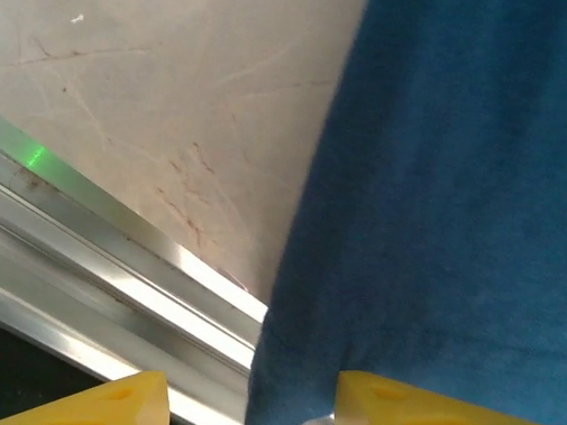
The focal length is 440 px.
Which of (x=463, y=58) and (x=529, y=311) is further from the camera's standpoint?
(x=529, y=311)

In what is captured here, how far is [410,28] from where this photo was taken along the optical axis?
2.57 inches

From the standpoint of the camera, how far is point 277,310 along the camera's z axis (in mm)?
87

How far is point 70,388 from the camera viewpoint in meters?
0.101

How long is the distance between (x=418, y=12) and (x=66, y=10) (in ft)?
0.164

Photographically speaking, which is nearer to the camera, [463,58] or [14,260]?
[463,58]

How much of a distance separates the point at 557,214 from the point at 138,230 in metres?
0.086

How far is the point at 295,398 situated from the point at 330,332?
1.8cm

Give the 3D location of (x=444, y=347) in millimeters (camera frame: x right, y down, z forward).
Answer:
(33, 28, 92)

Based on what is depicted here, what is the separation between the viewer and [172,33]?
64 mm

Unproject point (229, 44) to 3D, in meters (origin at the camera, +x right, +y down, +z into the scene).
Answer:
(-0.008, -0.025, 0.065)

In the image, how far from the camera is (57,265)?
108mm

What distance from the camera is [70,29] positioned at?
0.063m

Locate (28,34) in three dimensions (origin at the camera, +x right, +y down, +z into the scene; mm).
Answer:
(-38, -27, 63)

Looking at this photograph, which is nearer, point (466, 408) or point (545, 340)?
point (466, 408)

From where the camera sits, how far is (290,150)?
7.4cm

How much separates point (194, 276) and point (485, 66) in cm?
7.9

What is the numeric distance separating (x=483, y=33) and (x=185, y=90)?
44mm

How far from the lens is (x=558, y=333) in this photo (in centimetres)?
9.3

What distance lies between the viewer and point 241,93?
69 mm
